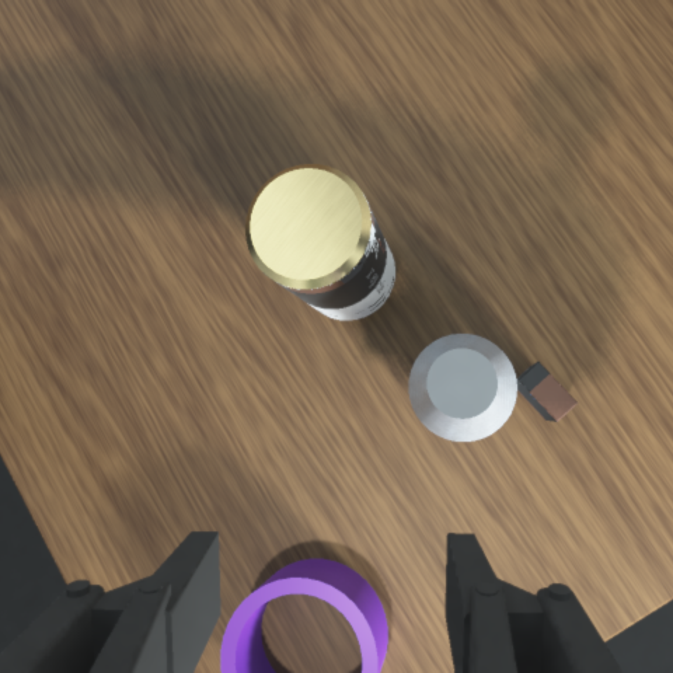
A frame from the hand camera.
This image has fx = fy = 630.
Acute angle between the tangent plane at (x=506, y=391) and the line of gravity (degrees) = 24
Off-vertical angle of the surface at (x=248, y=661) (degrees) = 0
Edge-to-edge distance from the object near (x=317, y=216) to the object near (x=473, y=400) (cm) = 5.3
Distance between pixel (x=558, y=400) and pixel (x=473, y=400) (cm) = 11.2
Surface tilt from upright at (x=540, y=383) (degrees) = 90
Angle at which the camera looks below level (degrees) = 77
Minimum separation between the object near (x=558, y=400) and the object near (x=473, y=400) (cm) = 0.5
